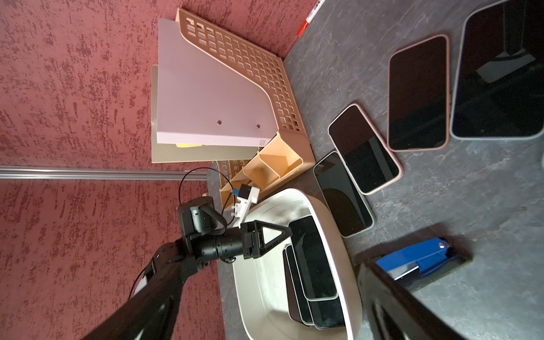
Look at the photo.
**left or right of the jaws: the topmost phone seen at column 312, row 258
Tell me briefly.**
Right!

